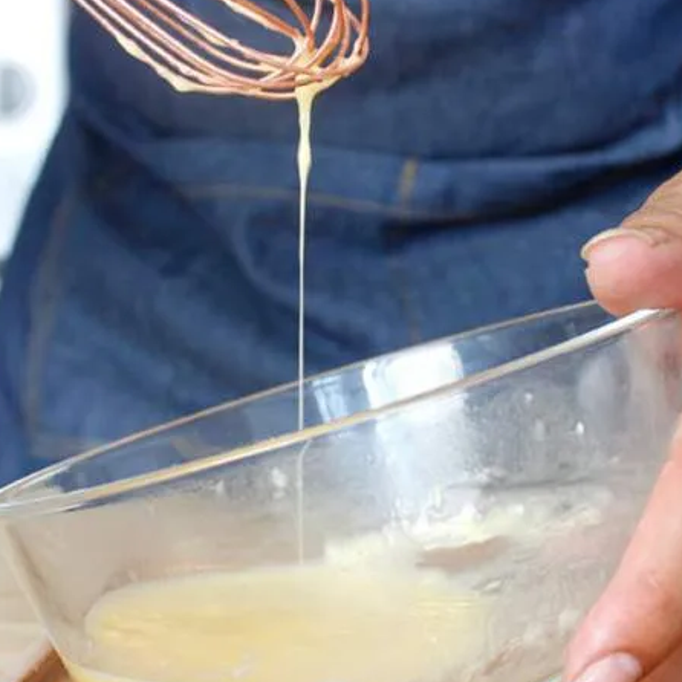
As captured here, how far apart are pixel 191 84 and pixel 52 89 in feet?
3.85

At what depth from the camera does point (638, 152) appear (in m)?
0.91

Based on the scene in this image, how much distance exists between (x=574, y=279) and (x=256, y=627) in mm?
425

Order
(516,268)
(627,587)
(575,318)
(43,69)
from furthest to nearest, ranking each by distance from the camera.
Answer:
(43,69), (516,268), (575,318), (627,587)

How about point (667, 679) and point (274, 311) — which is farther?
point (274, 311)

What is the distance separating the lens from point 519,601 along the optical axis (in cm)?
52

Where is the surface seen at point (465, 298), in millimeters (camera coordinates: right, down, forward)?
(61, -21, 907)

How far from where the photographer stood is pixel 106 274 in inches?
37.9

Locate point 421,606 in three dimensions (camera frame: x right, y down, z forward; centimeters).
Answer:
(2, 7, 51)

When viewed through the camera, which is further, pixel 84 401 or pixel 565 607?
pixel 84 401

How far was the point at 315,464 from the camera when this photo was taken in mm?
494

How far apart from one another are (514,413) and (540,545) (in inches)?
1.6

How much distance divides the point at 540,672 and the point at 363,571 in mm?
59

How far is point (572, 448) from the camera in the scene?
1.71 feet

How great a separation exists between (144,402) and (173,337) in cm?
4

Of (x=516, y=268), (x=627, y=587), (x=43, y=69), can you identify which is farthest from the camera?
(x=43, y=69)

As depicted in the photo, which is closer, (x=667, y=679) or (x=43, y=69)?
(x=667, y=679)

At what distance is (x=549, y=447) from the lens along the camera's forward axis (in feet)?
1.69

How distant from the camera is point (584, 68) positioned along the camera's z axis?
906 millimetres

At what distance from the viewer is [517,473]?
51 cm

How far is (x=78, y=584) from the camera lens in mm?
519

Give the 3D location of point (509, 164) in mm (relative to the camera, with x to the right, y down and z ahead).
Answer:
(82, -86, 904)

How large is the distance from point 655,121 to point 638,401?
0.40m
